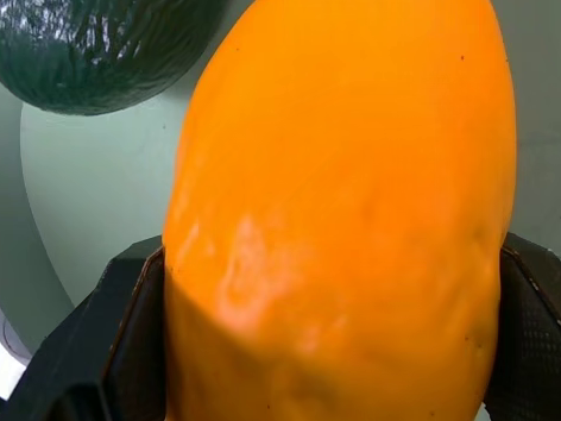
The mango at (346, 206) has a depth from the camera of 0.062 m.
Relative to the camera, the spot at (503, 368) sits at a depth of 0.075 m.
The camera sees the spot at (21, 188) at a depth of 0.164 m.
In camera coordinates, the spot at (194, 233) has a depth of 0.069 m.
The spot at (378, 344) appears at a camera distance of 0.061 m.
The range from the camera to the spot at (226, 278) is 0.066 m.
